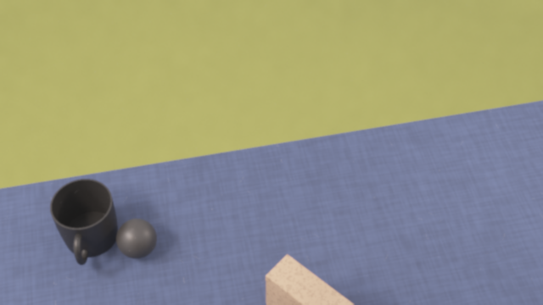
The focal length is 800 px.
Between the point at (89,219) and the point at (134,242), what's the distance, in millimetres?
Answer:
118 millimeters
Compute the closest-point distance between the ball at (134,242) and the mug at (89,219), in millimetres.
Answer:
7 millimeters
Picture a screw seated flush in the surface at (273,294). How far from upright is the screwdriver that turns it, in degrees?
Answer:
90 deg
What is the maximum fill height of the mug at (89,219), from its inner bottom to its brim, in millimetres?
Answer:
79 millimeters
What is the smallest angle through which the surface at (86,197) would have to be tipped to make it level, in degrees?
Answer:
87 deg
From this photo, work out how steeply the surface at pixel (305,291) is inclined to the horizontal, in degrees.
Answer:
0 deg
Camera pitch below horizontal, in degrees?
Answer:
52 deg
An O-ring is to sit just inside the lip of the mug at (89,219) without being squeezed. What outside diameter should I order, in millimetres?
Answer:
84 millimeters
